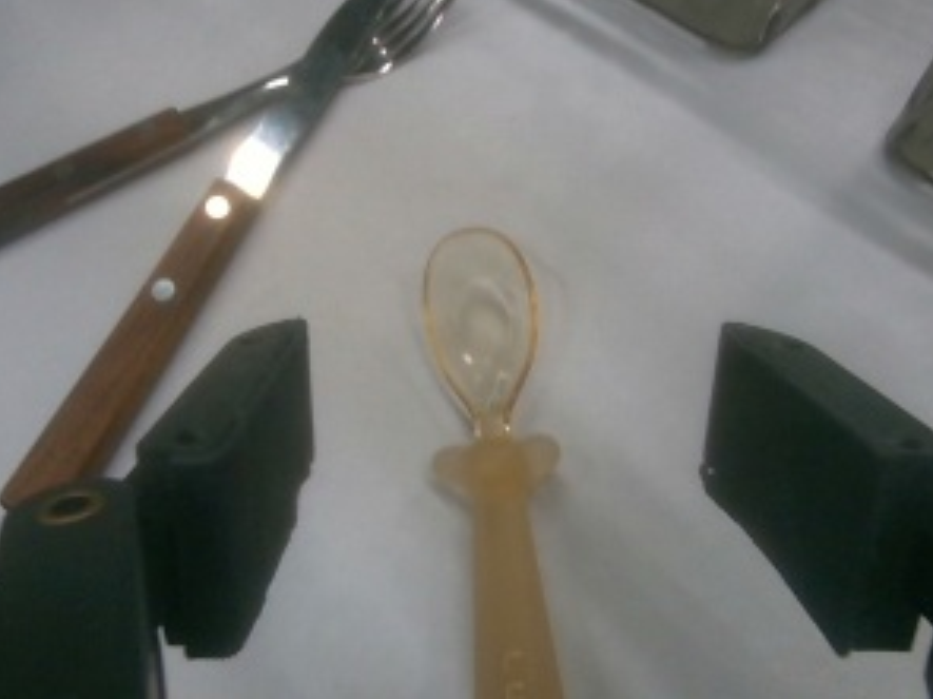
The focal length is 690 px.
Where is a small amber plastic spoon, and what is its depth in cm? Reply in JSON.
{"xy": [479, 295], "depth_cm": 17.7}
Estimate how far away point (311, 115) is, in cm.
21.1
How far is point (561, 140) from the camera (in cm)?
19.8
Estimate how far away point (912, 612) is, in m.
0.068
